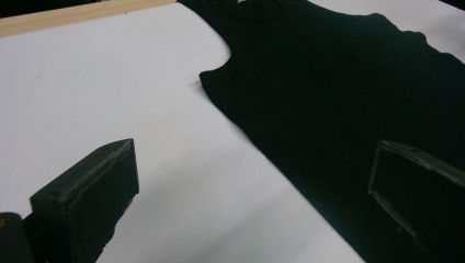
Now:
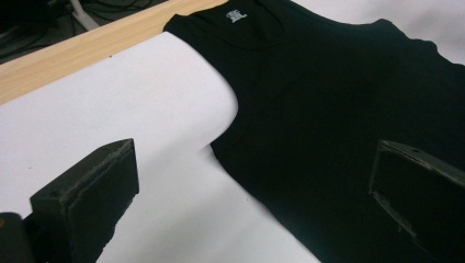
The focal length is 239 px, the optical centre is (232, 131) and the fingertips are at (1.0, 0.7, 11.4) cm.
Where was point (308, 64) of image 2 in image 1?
[301, 36]
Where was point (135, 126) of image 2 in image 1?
[137, 61]
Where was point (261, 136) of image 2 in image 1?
[248, 79]
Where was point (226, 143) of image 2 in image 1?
[215, 79]
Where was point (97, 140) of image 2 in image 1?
[101, 68]
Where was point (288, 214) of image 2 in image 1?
[269, 144]
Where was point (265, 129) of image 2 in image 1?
[253, 75]
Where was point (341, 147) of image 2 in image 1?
[322, 96]
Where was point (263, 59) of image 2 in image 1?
[260, 28]
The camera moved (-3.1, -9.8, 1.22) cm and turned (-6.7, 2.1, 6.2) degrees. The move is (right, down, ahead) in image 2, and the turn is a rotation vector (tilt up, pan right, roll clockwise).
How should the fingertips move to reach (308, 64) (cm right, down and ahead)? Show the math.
In image 1: (301, 36)
Lens distortion: small
With the camera's turn undone = (301, 36) rotated by (6.7, -2.1, -6.2) degrees = (283, -4)
Parallax in y = -4 - 64 = -68 px
Pixels from centre = -4 - 131 = -135 px
Depth = (focal length * move down - pixels from centre * move ahead) / parallax = (239 * (-9.8) - (-135) * 1.22) / (-68) = (-2342.2 - (-164.7)) / (-68) = -2177.5 / (-68) = 32.0 cm
Right of the camera = (x - centre x) * depth / focal length = (308 - 232) * 32.0 / 239 = 10.2 cm
Down from the camera = (y - centre y) * depth / focal length = (64 - 131) * 32.0 / 239 = -9.0 cm
From the fingertips = (right, down, depth) - fingertips = (10.2, -9.0, 32.0) - (1.0, 0.7, 11.4) = (9.2, -9.7, 20.6) cm
Is that point where the fingertips would close? no
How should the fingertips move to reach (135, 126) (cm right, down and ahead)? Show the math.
In image 1: (137, 61)
Lens distortion: small
With the camera's turn undone = (137, 61) rotated by (6.7, -2.1, -6.2) degrees = (114, 40)
Parallax in y = 40 - 126 = -86 px
Pixels from centre = 40 - 131 = -91 px
Depth = (focal length * move down - pixels from centre * move ahead) / parallax = (239 * (-9.8) - (-91) * 1.22) / (-86) = (-2342.2 - (-111.02)) / (-86) = -2231.18 / (-86) = 25.9 cm
Right of the camera = (x - centre x) * depth / focal length = (135 - 232) * 25.9 / 239 = -10.5 cm
Down from the camera = (y - centre y) * depth / focal length = (126 - 131) * 25.9 / 239 = -0.5 cm
From the fingertips = (right, down, depth) - fingertips = (-10.5, -0.5, 25.9) - (1.0, 0.7, 11.4) = (-11.5, -1.2, 14.5) cm
Is that point where the fingertips would close? no
